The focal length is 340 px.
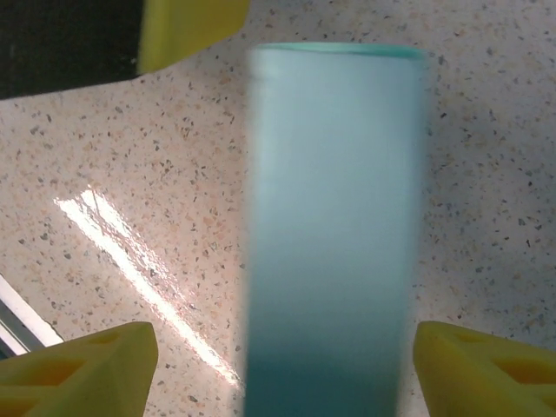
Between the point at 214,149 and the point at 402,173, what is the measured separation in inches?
4.83

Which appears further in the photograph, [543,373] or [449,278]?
[449,278]

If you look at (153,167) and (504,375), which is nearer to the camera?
(504,375)

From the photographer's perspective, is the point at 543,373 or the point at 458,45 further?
the point at 458,45

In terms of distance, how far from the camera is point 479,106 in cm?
18.1

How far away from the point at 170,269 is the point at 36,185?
0.283 ft

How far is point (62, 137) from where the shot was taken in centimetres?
18.2

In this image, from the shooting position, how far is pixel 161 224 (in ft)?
0.601

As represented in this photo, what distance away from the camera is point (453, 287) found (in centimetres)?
18.4

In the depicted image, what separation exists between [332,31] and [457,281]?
0.150 metres

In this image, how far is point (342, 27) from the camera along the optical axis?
181 millimetres

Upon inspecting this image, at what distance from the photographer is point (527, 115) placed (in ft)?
0.594

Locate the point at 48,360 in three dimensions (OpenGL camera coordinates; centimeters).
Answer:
(-4.9, -3.1, -7.1)

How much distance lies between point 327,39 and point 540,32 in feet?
0.374

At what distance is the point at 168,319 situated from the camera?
184 millimetres

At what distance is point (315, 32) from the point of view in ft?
0.593

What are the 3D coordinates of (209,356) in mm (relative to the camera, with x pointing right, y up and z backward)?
(-38, -79, -184)
